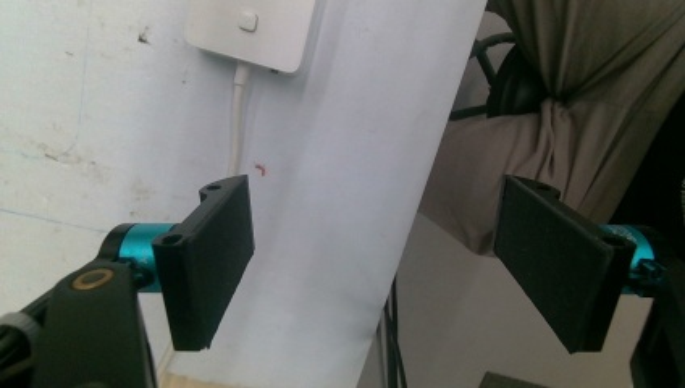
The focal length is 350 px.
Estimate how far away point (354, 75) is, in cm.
29.2
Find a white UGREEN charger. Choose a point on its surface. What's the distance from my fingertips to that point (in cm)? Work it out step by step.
Where the fingertips would meet: at (372, 217), depth ~ 11.4 cm
White UGREEN charger: at (251, 29), depth ~ 25.0 cm
Forward = object depth - fingertip depth = 25.0 - 11.4 = 13.6 cm
Right of the fingertips ~ -7.5 cm
Down from the fingertips ~ -12.5 cm
Distance = sqrt(forward**2 + right**2 + down**2) = sqrt(13.6**2 + (-7.5)**2 + (-12.5)**2) = 19.9 cm
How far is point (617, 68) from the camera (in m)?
0.434
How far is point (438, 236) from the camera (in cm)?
108.1
